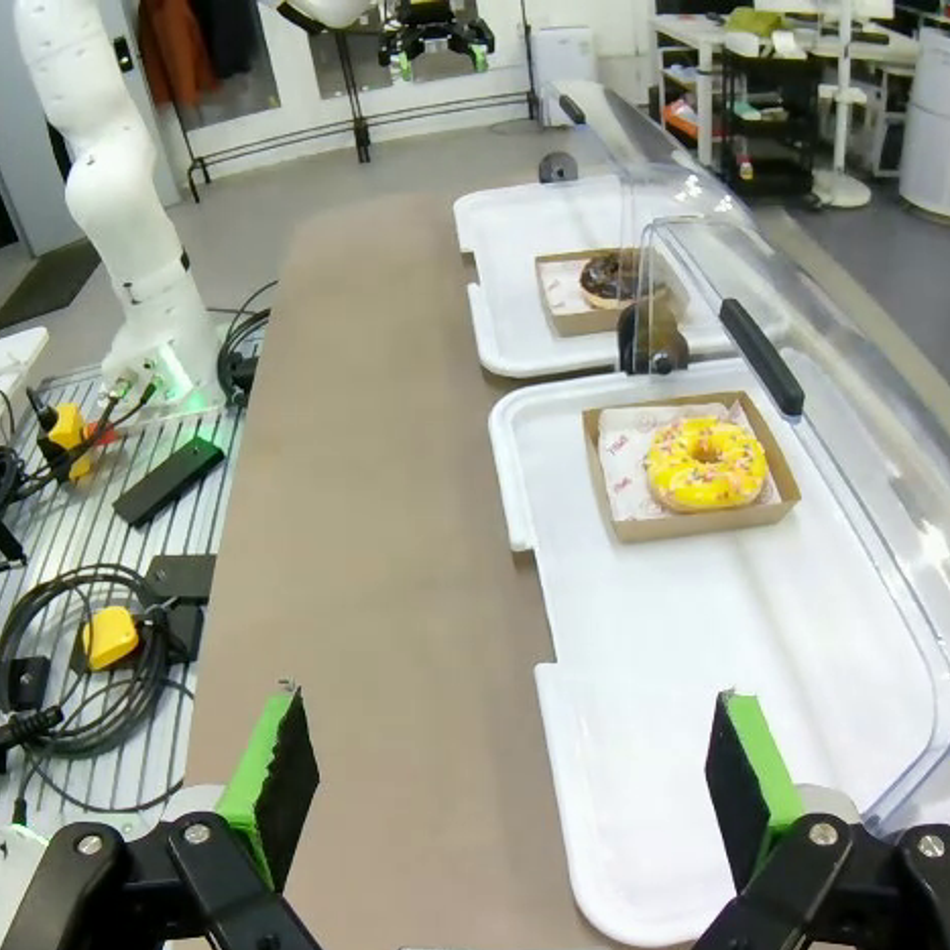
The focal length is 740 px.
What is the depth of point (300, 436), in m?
0.68
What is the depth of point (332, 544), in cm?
57.3
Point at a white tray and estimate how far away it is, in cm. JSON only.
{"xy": [782, 615], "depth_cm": 46.4}
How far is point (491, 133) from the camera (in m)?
3.61
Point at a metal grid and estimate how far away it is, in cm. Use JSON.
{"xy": [66, 527], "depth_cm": 85.9}
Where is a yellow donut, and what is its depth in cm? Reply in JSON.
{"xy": [704, 462], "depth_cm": 54.1}
